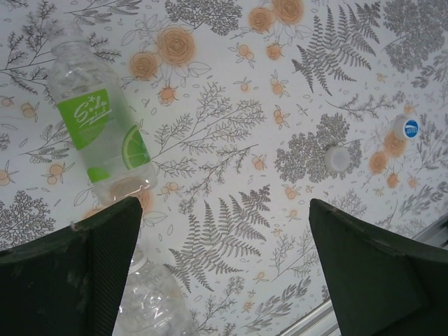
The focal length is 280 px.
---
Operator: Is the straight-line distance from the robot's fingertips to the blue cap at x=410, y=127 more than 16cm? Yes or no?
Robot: Yes
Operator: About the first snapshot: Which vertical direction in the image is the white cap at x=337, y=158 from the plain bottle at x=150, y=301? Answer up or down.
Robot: Up
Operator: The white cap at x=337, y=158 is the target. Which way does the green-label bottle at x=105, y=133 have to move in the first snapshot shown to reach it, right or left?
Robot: Right
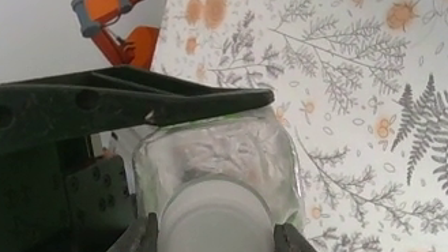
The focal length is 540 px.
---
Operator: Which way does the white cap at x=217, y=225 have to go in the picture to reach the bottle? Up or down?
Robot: Up
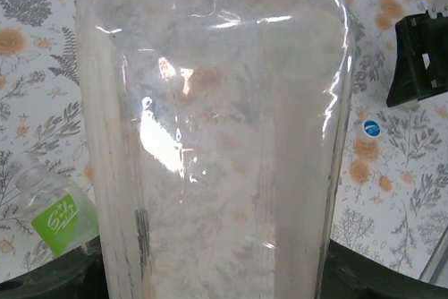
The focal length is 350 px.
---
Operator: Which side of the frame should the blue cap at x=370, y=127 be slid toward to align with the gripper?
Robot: Left
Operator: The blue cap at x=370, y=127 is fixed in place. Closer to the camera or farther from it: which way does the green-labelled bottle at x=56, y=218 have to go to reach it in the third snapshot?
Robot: Farther
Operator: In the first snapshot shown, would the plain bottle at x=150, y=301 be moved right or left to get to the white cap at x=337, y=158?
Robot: Right
